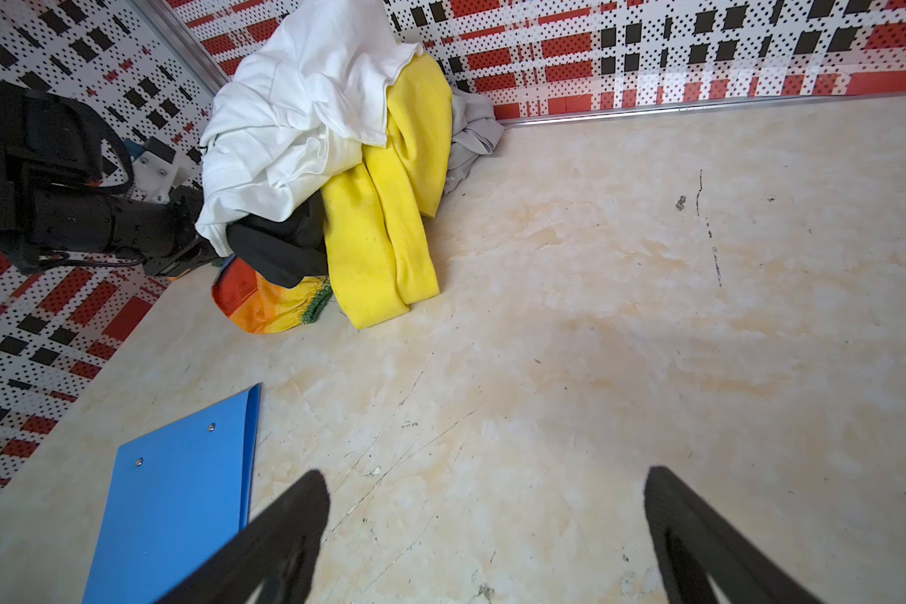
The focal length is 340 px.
The cloth at pixel (x=377, y=197) remains still. In the picture, must the blue folder travel down or up to get to it? Format: JSON
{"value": "up"}
Compared to the blue folder, is the cloth at pixel (x=377, y=197) more to the left or to the right in this photo? Format: JSON
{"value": "right"}
In which horizontal direction in the image should the gripper be moved to line up with the black garment at pixel (x=283, y=248)? Format: JSON
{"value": "left"}
